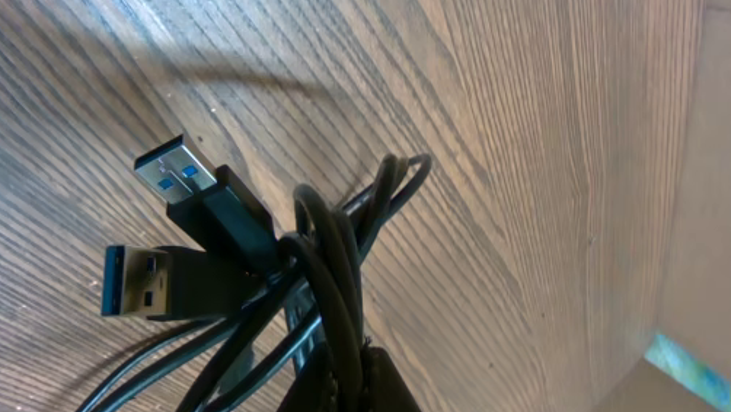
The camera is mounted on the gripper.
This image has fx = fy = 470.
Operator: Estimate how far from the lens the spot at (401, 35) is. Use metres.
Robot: About 0.24 m
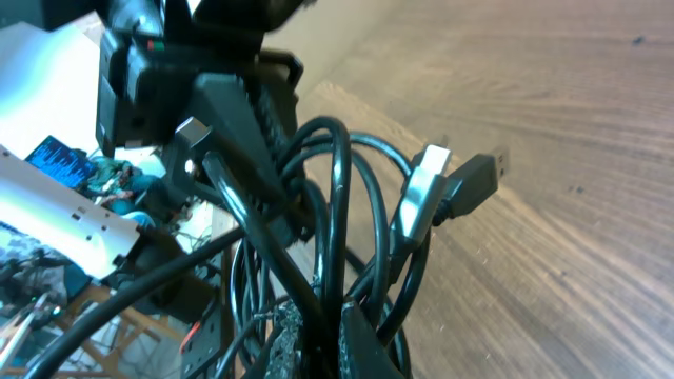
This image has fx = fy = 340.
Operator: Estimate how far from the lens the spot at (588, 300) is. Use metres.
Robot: About 0.23 m
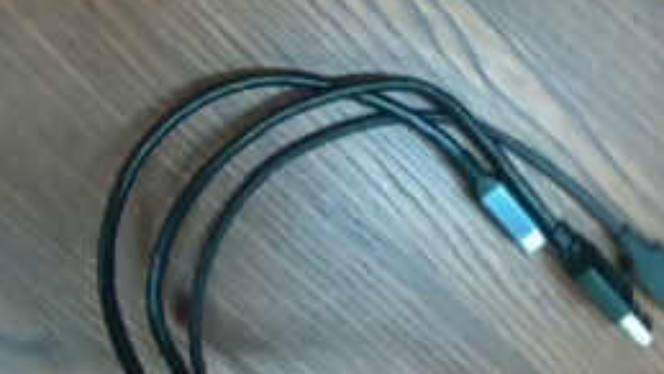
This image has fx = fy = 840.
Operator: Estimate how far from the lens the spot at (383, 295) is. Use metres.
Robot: About 0.27 m
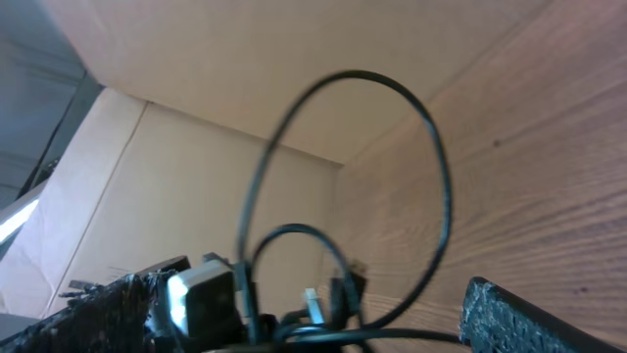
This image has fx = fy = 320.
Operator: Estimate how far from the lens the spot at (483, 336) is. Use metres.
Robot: About 0.08 m
